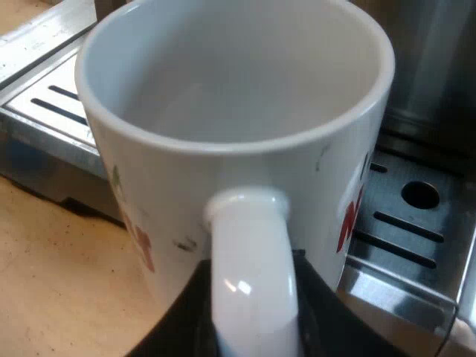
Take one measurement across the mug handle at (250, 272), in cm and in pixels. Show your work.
Physical span ≈ 1.6 cm
Edges: (212, 275), (294, 270)
Span in the image = √((294 - 212)² + (275 - 270)²) = 82 px
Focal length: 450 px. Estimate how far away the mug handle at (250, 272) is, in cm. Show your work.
Depth = focal length · physical span / span in the image = 450 · 1.6 / 82 = 8.8 cm
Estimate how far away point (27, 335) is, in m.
0.249
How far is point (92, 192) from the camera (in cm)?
27.1
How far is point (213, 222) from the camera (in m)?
0.103
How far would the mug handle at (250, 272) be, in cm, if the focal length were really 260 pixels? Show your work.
Depth = focal length · physical span / span in the image = 260 · 1.6 / 82 = 5.1 cm
